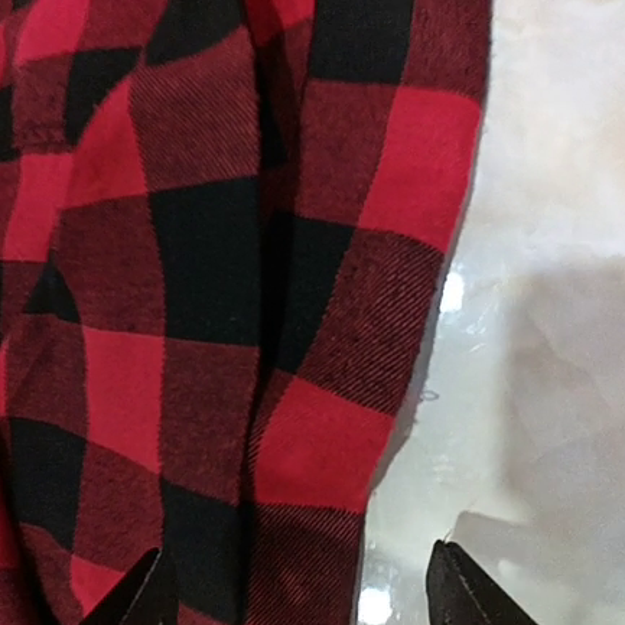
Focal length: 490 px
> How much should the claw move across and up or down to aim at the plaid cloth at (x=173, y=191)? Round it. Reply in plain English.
0.03 m left and 0.07 m up.
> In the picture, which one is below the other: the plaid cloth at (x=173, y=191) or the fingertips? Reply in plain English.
In the picture, the fingertips are below the plaid cloth at (x=173, y=191).
